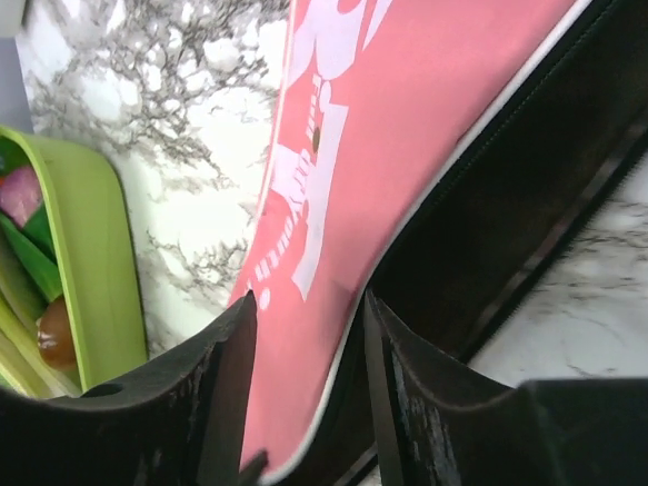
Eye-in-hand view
> Find out if the point at (31, 283) is farther than 770 millimeters from the camera
(yes/no)
No
> What distance is there between the point at (431, 256) and the point at (49, 355)?
Around 373 millimeters.
> Does the point at (549, 126) lie farther from the camera than the point at (49, 355)? (yes/no)
No
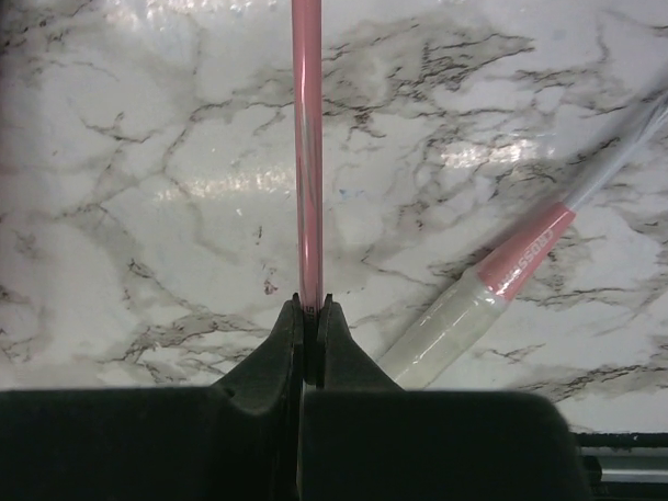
> Find out if the point at (451, 383) is farther than 300 millimeters from the camera
(yes/no)
No
> What distance is there between the point at (162, 277) and the point at (572, 384)?
Around 224 millimeters.
> Does the point at (407, 181) lie farther from the camera than the point at (572, 384)? (yes/no)
No
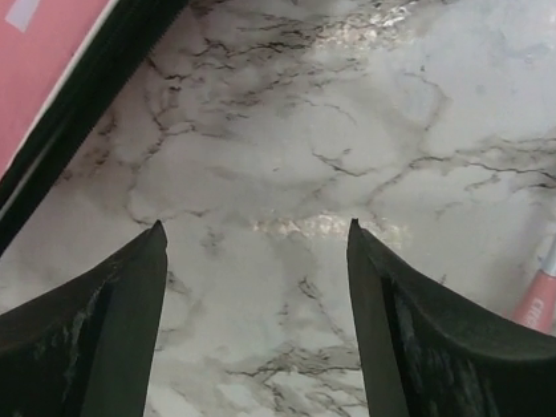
> Find out if the point at (508, 60) is farther than 400 millimeters from the camera
(yes/no)
No
> What distance is there between the point at (259, 290) and the point at (508, 60)?
Around 174 millimeters.
> Does the point at (52, 308) lie farther from the camera than the point at (370, 312)? (yes/no)
No
